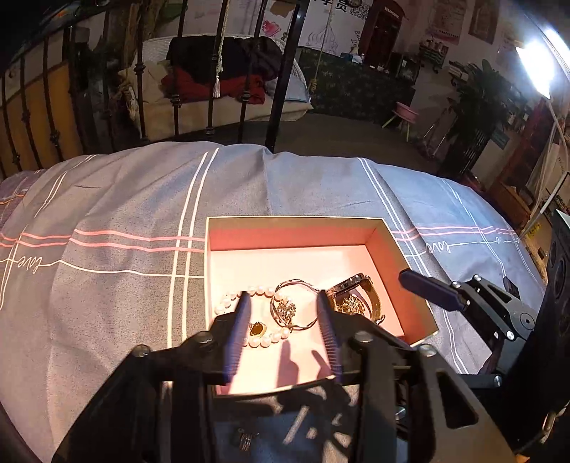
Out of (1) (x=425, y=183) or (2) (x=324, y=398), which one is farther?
(1) (x=425, y=183)

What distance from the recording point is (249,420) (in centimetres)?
12.4

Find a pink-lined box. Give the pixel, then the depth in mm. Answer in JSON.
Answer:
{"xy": [296, 233], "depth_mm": 230}

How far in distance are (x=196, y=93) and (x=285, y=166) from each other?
949mm

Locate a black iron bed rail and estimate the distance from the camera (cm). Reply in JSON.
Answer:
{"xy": [285, 71], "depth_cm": 55.7}

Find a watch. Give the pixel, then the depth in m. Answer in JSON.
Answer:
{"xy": [351, 285], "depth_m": 0.189}

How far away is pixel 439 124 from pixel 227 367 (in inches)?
126.96

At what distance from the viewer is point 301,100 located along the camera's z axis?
112.3cm

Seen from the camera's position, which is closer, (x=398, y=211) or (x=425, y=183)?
(x=398, y=211)

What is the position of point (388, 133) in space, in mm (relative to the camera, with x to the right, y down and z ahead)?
(1337, -1371, 2342)

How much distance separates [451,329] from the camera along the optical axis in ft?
0.68

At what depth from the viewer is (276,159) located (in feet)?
1.14

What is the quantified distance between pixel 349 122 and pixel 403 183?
222.0cm

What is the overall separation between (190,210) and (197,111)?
0.96 meters

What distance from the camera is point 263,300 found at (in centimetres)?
20.0

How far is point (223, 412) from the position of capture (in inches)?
4.91

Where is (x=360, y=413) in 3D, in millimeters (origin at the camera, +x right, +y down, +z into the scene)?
(21, 48, 44)

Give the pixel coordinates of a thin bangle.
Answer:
(303, 285)

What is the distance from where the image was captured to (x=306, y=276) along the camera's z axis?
0.23 meters

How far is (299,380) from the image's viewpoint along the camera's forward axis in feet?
0.52

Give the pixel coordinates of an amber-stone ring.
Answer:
(257, 328)

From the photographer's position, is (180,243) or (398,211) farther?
(398,211)

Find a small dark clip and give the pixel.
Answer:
(244,440)
